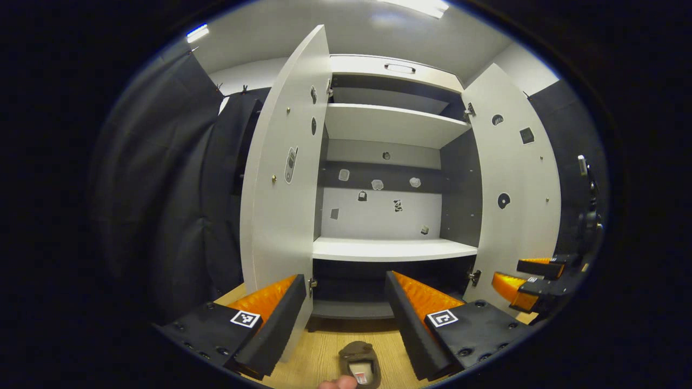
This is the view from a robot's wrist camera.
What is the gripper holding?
Nothing, its jaws are empty.
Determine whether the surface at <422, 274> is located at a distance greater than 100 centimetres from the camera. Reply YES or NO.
NO.
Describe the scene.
A white cabinet with a dark interior stands with both doors open, showing mostly empty shelves and several stickers. A gripper with black and orange jaws is in front of it, and another similar gripper is at the right. A brown item lies on the light wood floor near someone's fingertips, and dark fabric hangs on the left.
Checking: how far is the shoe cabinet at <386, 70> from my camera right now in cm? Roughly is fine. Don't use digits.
Forty-five centimetres.
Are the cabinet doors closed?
No, both are open.
